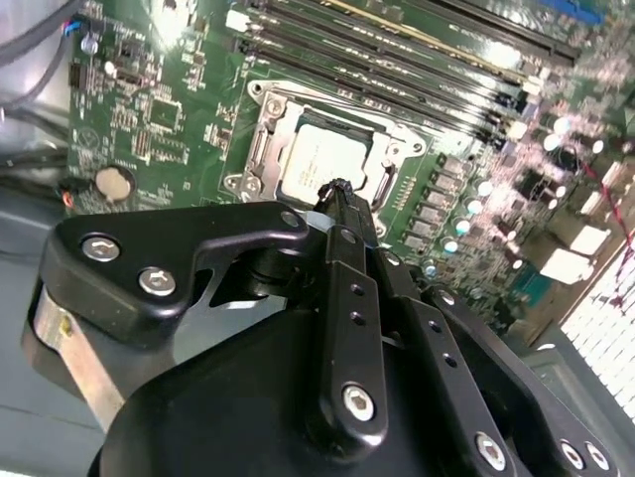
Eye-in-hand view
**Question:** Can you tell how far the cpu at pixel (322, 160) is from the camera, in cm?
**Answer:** 22.0

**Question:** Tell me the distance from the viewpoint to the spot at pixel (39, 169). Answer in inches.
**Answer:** 9.9

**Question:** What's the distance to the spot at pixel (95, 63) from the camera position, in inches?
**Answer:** 8.1

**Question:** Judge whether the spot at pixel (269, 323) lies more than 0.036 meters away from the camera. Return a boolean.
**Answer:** True

